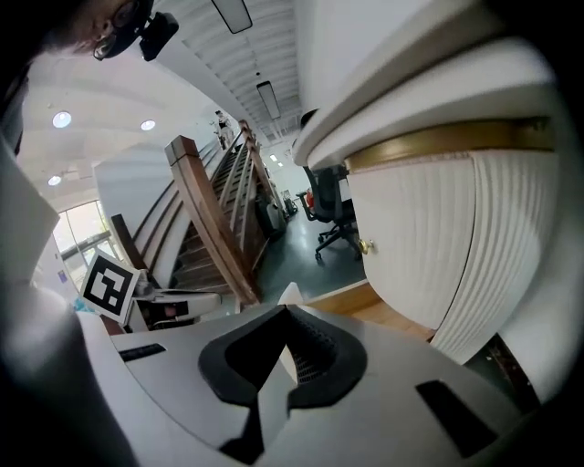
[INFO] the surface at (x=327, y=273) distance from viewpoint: 1055 mm
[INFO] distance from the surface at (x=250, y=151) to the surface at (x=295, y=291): 2726 mm
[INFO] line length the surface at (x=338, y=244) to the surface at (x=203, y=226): 1222 mm
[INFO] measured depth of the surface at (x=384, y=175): 127 mm
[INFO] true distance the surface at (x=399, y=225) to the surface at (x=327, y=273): 981 mm
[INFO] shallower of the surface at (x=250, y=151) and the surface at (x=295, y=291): The surface at (x=295, y=291)
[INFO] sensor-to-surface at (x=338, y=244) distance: 1398 mm
